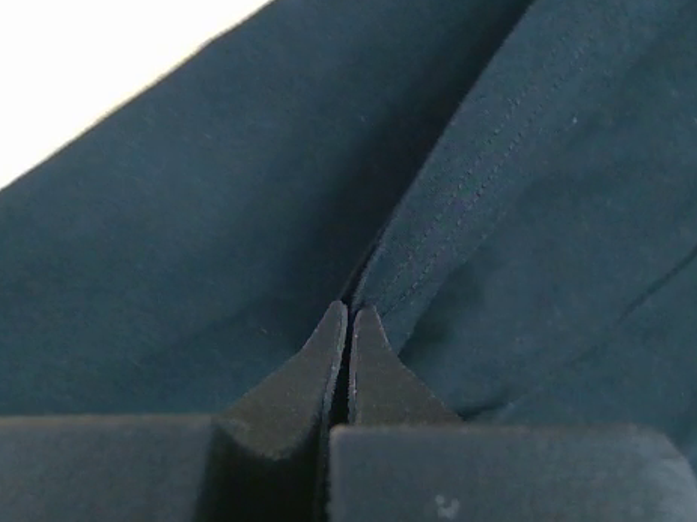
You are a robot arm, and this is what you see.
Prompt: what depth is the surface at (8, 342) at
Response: 0.180m

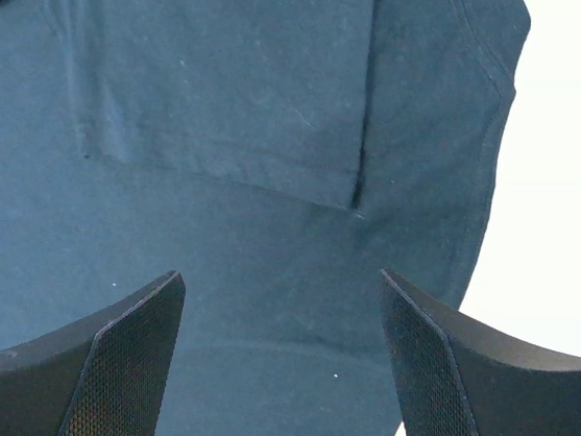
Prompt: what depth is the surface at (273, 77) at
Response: 0.232m

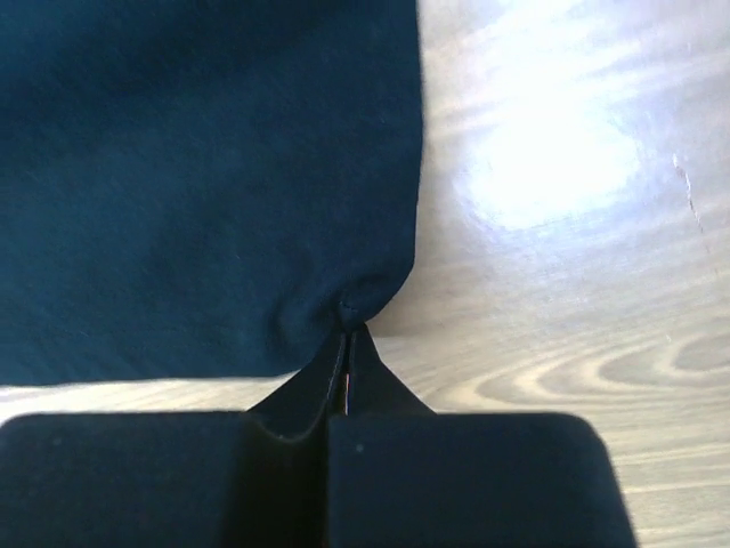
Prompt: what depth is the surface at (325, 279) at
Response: 0.140m

